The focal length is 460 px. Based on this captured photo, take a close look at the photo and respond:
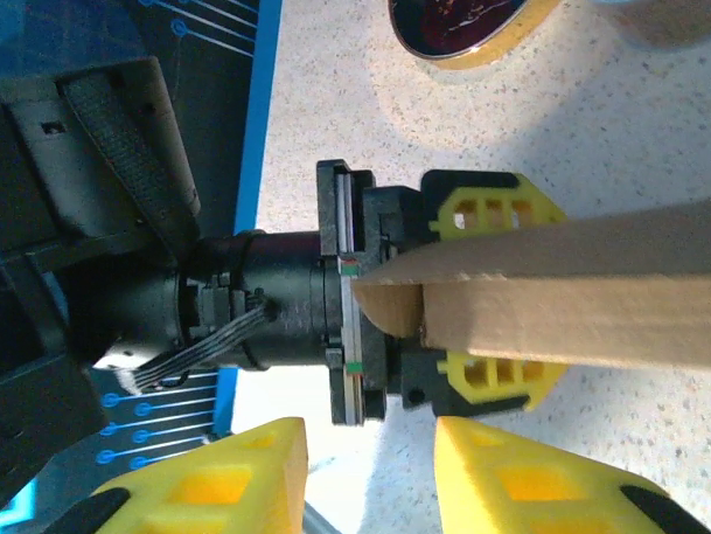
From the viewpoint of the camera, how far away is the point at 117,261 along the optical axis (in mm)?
171

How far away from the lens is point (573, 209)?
267 mm

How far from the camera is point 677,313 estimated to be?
0.107 metres

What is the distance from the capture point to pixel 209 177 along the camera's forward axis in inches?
23.18

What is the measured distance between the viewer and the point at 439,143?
34.7cm

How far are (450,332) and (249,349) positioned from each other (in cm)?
7.6

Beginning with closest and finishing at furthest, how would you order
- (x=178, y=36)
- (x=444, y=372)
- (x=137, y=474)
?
1. (x=137, y=474)
2. (x=444, y=372)
3. (x=178, y=36)

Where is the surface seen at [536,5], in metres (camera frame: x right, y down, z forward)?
(0.110, -0.160, 0.276)

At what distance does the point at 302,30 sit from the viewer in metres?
0.498

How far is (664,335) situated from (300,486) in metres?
0.093

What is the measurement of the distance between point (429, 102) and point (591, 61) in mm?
123

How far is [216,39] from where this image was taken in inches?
22.26

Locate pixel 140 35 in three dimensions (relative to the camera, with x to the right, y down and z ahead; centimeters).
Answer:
(-23.9, -25.8, 51.1)

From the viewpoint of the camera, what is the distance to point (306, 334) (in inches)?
6.64

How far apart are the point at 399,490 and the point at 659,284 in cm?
30.8

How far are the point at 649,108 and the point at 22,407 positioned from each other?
0.304 m

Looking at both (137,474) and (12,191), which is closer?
(137,474)

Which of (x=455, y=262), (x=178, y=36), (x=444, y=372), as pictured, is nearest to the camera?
(x=455, y=262)

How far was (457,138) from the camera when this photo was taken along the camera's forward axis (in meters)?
0.334

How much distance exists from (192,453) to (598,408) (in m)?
0.246

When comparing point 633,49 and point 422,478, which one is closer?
point 633,49

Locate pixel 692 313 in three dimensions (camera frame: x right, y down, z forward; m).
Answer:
(0.080, 0.011, 0.105)

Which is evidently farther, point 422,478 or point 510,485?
point 422,478
